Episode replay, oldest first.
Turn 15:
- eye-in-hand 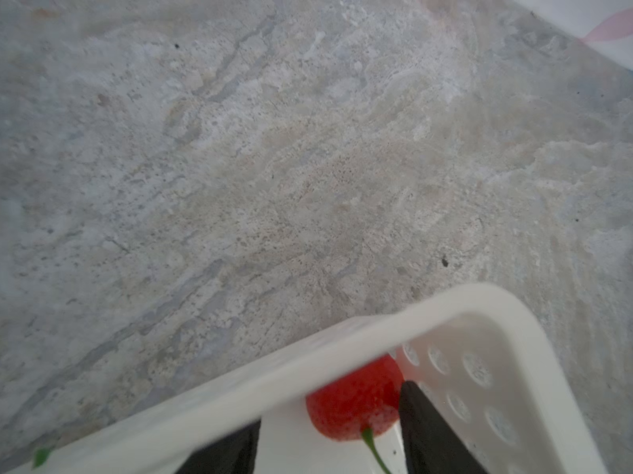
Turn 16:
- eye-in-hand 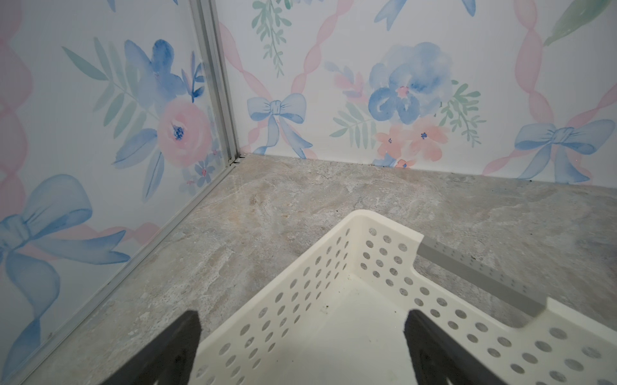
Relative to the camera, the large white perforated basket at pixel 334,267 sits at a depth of two hundred twenty-four millimetres.
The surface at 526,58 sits three hundred sixty-eight millimetres from the camera.
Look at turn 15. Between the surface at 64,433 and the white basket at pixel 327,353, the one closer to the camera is the white basket at pixel 327,353.
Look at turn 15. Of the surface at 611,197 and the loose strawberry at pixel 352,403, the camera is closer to the loose strawberry at pixel 352,403.
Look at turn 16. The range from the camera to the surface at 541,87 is three hundred eighty-three millimetres.
